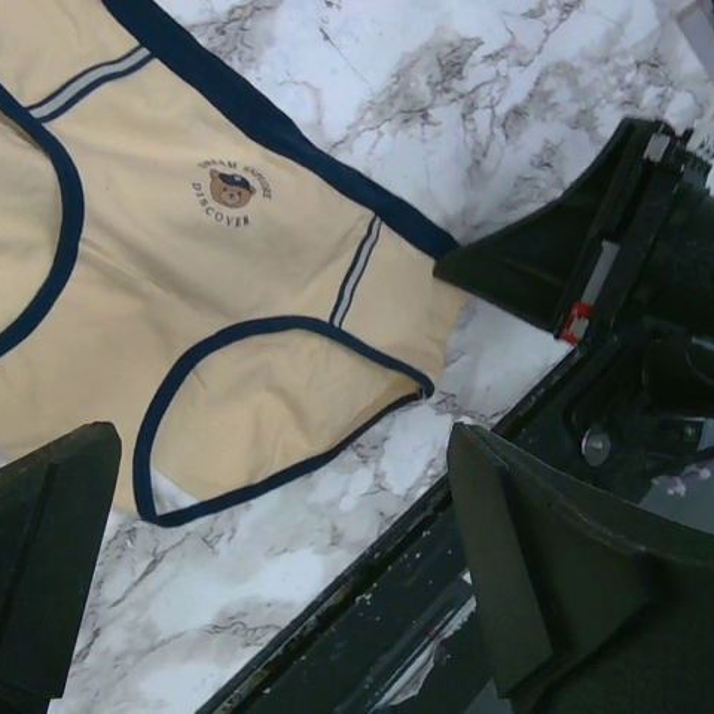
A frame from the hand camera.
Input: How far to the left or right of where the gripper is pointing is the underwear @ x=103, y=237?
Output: 0.08 m to the left
